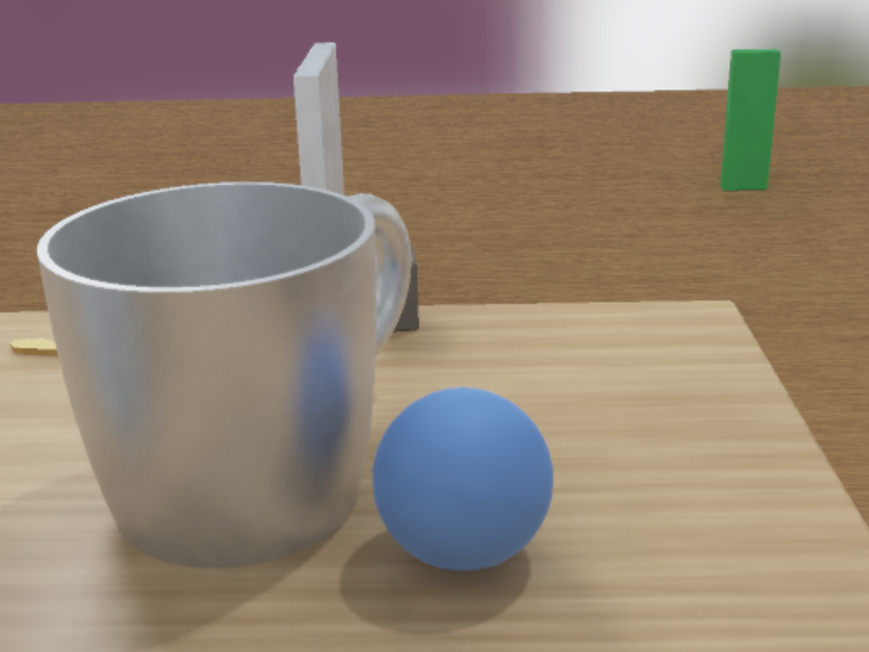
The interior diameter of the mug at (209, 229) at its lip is 0.070 m.
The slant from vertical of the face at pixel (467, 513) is 11 deg.
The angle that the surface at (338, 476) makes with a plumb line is 10 deg.
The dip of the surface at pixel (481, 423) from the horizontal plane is 25 deg.
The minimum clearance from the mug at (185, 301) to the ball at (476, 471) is 0.007 m.
